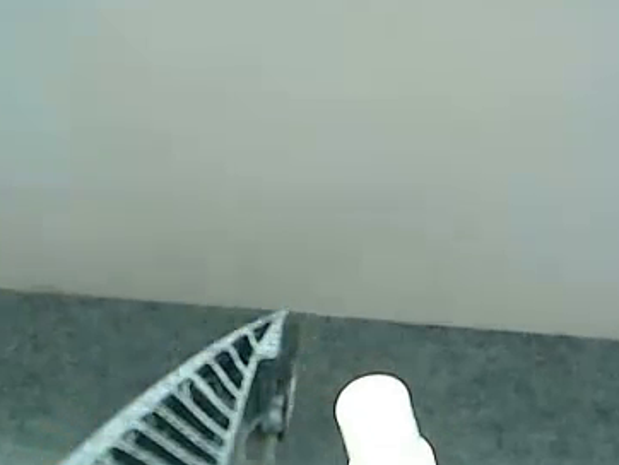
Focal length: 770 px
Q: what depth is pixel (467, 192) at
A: about 0.354 metres
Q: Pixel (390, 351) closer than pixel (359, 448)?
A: no
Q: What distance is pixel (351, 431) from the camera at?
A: about 0.181 metres
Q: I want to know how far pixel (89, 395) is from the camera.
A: about 0.375 metres
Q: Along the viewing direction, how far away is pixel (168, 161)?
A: about 0.367 metres
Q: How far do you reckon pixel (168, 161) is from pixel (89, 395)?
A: about 0.116 metres
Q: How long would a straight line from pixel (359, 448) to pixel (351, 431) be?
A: about 0.005 metres
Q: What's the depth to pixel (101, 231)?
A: about 0.401 metres
